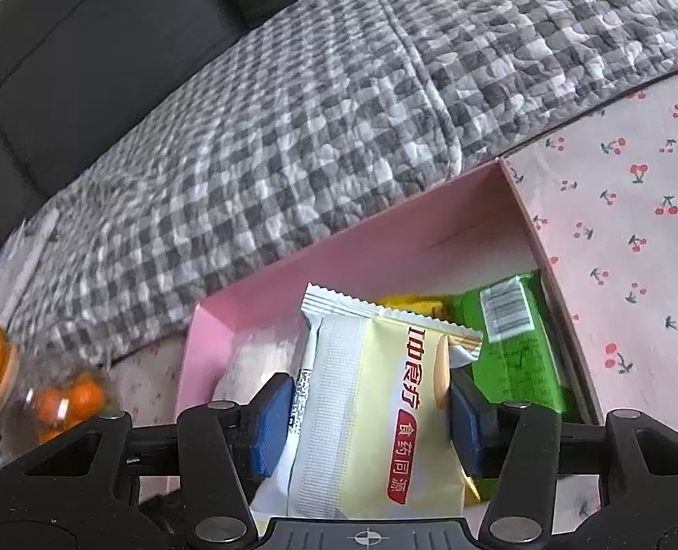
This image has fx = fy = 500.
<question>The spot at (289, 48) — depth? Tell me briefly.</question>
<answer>57 cm or so.</answer>
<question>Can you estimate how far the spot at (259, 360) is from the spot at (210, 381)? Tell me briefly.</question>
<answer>Around 6 cm, point to point.</answer>
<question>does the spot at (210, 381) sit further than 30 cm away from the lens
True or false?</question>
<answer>true</answer>
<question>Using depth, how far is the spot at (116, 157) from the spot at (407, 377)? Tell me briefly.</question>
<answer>Looks like 80 cm.</answer>
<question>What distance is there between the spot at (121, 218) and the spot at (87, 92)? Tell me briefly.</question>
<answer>The distance is about 47 cm.</answer>
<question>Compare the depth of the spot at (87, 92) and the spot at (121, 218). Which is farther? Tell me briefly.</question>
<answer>the spot at (87, 92)</answer>
